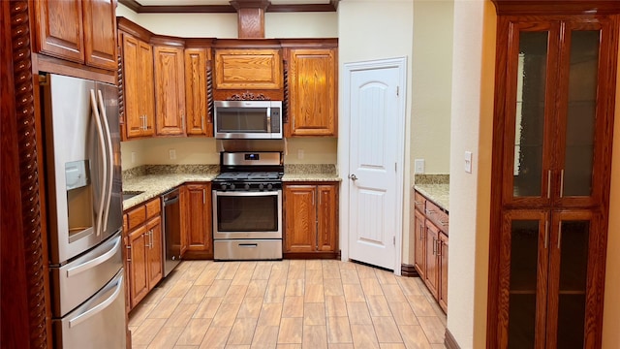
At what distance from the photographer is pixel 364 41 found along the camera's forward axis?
4.81m

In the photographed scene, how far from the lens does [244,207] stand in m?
5.16

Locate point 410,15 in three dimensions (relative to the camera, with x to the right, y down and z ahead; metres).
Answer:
(0.93, -1.47, 4.47)

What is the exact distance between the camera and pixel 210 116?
5348 millimetres

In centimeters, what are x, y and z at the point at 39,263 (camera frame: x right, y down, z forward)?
(-115, 38, 206)

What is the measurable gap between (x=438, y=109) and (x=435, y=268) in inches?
60.1

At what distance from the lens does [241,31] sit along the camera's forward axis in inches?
210

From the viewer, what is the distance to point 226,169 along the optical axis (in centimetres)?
571

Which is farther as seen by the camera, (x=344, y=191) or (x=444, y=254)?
(x=344, y=191)

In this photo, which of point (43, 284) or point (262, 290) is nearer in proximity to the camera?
point (43, 284)

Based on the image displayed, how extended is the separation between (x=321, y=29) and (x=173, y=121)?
195 centimetres

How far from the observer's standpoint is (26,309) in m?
2.03

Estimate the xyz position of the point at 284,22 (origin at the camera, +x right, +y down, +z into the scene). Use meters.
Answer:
(-0.29, -1.74, 5.54)

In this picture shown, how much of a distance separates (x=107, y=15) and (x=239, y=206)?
9.25 ft

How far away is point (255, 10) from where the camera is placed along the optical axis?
527cm

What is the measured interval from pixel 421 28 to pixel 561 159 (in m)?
2.32

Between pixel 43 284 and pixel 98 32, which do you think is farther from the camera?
pixel 98 32

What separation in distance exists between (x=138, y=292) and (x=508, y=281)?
106 inches

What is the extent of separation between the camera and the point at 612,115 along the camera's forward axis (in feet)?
8.30

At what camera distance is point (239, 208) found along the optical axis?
5164 millimetres

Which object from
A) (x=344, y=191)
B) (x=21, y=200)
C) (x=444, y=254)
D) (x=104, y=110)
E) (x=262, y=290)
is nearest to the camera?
(x=21, y=200)

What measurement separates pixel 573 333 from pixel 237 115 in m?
3.80

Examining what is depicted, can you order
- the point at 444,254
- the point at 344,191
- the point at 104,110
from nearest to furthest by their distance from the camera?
the point at 104,110
the point at 444,254
the point at 344,191
